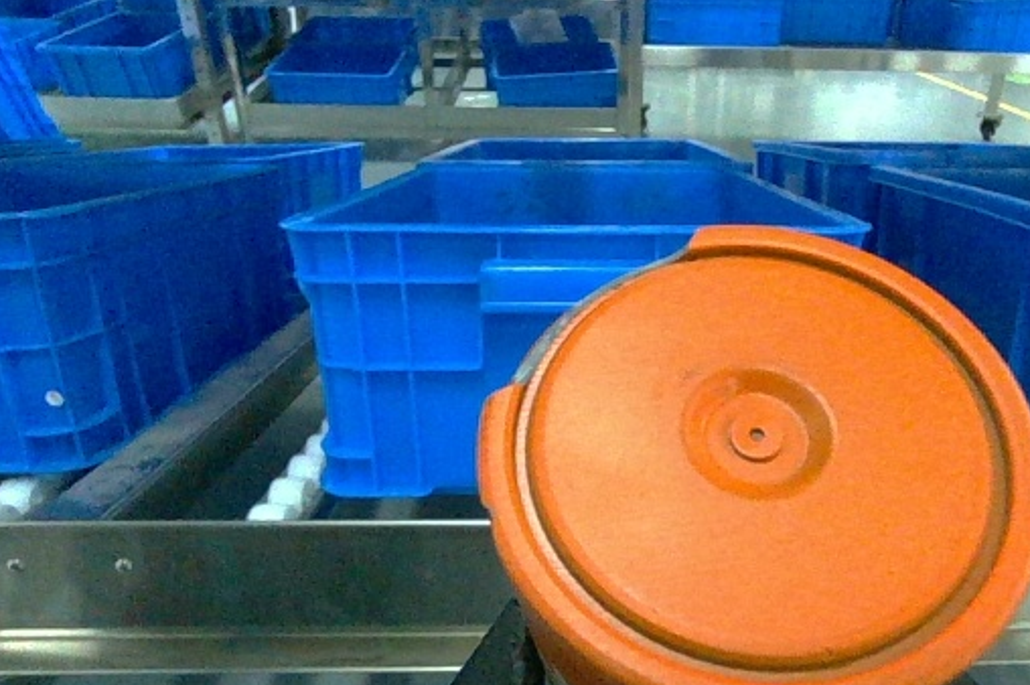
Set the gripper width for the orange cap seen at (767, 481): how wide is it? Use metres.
0.041 metres

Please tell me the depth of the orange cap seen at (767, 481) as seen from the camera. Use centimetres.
6.4 centimetres

